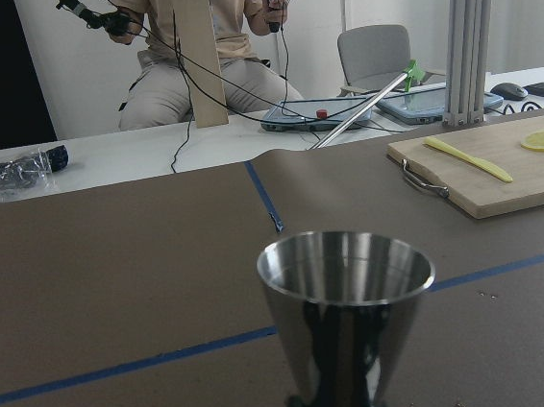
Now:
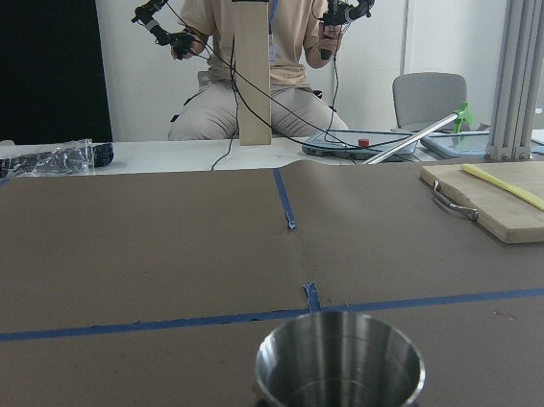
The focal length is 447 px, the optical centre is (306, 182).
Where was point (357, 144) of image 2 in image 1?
[315, 116]
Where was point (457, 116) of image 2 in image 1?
[407, 75]
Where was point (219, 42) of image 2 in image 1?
[156, 20]
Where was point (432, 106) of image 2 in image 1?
[378, 60]
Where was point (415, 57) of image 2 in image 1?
[355, 11]
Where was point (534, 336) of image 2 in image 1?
[516, 311]
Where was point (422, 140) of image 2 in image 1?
[377, 104]
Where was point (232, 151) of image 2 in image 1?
[191, 136]
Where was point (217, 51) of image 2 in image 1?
[155, 30]
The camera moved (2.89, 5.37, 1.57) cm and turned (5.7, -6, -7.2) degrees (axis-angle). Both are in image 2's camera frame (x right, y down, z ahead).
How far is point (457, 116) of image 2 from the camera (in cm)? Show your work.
Same point in image 1: (407, 75)
Lens distortion: small
With the camera's turn undone = (407, 75) rotated by (-5.7, 6, 7.2) degrees = (465, 135)
Parallax in y = 135 - 116 = 19 px
Pixels from centre = 135 - 182 = -47 px
Depth = (focal length × move down - pixels from centre × move ahead) / parallax = (447 × 5.37 - (-47) × 1.57) / 19 = (2400.39 - (-73.79)) / 19 = 2474.18 / 19 = 130.2 cm
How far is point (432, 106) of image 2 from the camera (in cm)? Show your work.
Same point in image 1: (378, 60)
Lens distortion: small
With the camera's turn undone = (378, 60) rotated by (-5.7, 6, 7.2) degrees = (437, 117)
Parallax in y = 117 - 106 = 11 px
Pixels from centre = 117 - 182 = -65 px
Depth = (focal length × move down - pixels from centre × move ahead) / parallax = (447 × 5.37 - (-65) × 1.57) / 11 = (2400.39 - (-102.05)) / 11 = 2502.44 / 11 = 227.5 cm
